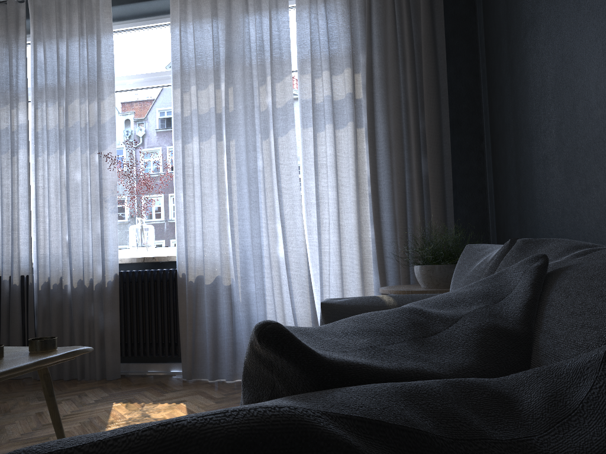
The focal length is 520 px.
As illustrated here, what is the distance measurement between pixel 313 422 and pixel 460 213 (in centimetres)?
322

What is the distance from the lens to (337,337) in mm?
592

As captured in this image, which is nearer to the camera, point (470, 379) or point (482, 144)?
point (470, 379)

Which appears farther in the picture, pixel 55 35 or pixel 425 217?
pixel 55 35

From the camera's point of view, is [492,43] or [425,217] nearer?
[492,43]

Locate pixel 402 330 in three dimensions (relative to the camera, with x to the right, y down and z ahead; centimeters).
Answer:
(11, 11, 60)

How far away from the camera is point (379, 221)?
3250mm

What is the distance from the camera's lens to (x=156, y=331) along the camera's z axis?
362 cm

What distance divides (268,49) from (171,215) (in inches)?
55.7

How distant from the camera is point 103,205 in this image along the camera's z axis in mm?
3631

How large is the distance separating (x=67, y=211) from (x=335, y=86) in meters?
2.04

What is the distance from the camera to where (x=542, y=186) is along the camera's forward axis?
2.03m

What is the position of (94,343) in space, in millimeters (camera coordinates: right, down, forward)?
(-1445, 752, 3636)

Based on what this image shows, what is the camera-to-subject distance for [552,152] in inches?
73.8

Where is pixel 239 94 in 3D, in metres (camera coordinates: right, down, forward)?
(-0.43, -0.94, 3.51)

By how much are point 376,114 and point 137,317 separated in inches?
83.6

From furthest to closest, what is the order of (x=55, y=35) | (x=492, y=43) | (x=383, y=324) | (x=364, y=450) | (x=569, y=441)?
1. (x=55, y=35)
2. (x=492, y=43)
3. (x=383, y=324)
4. (x=569, y=441)
5. (x=364, y=450)

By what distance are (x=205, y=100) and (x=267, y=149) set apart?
1.86 ft

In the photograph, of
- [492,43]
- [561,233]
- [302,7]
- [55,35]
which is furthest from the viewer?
[55,35]

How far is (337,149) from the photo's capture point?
3.33 metres

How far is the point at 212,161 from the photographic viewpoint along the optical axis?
11.6ft

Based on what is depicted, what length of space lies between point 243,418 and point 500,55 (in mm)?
2839

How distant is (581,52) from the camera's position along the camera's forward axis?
1.53 metres
